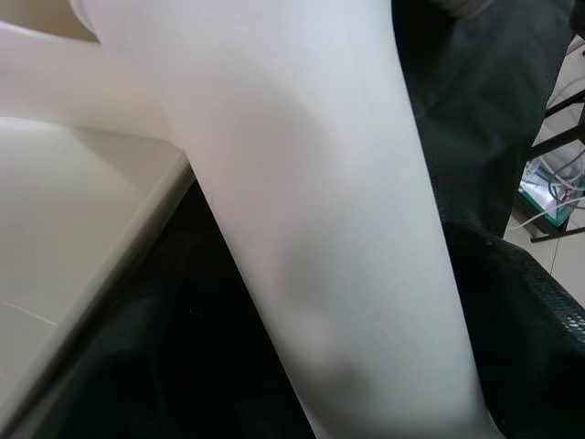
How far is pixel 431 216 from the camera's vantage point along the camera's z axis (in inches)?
2.61

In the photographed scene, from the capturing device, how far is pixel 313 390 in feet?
0.212

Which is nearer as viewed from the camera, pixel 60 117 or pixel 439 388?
pixel 439 388

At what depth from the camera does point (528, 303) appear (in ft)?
0.201

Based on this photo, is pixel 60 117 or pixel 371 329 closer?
pixel 371 329

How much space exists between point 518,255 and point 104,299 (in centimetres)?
7.7

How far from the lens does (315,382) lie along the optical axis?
63 mm

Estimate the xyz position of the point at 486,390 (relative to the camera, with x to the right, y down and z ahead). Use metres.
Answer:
(0.033, 0.030, 0.064)

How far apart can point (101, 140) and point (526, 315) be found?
0.110 meters

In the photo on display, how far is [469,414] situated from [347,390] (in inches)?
0.91

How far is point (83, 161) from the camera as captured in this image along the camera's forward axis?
0.101 meters

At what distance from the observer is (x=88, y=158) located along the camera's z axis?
101 mm

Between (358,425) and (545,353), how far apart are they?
32 mm

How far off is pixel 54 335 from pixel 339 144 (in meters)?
0.059

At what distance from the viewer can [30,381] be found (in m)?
0.060

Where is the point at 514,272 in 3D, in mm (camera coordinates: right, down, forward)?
(38, 9, 65)

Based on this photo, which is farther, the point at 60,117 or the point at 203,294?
the point at 60,117

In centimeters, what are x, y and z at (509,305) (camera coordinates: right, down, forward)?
(3.6, 1.5, 6.3)

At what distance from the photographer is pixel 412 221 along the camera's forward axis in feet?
0.203

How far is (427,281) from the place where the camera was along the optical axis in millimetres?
61
